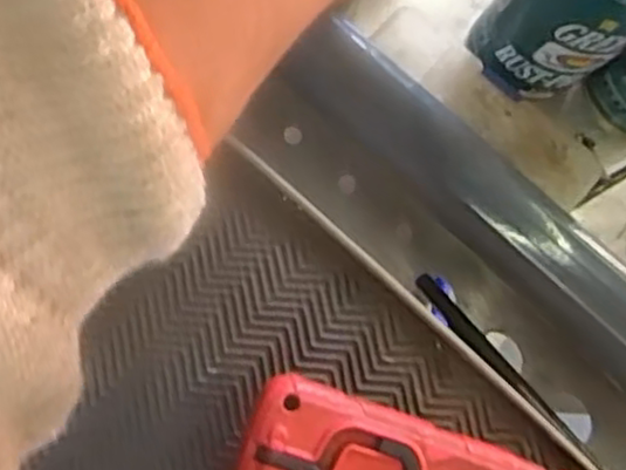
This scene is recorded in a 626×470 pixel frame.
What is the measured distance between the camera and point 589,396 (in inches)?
17.16

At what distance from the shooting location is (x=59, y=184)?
12.5cm

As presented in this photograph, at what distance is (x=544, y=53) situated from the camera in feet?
1.380

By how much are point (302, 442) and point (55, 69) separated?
7.89 inches

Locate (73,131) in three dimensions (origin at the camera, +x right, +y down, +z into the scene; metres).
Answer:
(-0.039, -0.017, 0.124)

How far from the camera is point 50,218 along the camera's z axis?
12.6 centimetres

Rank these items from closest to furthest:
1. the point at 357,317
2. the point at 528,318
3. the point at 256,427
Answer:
the point at 256,427 < the point at 357,317 < the point at 528,318

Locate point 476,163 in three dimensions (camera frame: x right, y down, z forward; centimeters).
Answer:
(7.2, -3.3, 37.8)

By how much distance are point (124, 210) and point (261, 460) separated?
17.3 cm

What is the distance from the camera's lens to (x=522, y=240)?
37.8 cm

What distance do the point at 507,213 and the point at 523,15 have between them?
11.0 centimetres

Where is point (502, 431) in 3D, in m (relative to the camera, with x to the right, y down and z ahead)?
(0.073, 0.078, 0.341)

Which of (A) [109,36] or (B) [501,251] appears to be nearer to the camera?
(A) [109,36]

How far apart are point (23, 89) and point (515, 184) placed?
0.954 ft

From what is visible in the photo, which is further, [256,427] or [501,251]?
[501,251]

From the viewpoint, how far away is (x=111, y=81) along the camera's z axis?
0.124 metres

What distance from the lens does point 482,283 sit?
1.429ft

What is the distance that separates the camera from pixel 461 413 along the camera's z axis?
34.0 centimetres

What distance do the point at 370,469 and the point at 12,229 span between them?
0.203m

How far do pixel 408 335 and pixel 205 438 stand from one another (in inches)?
3.72

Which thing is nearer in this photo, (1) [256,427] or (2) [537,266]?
(1) [256,427]

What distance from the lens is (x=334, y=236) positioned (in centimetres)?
34.2

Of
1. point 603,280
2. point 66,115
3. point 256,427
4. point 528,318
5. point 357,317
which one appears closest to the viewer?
point 66,115
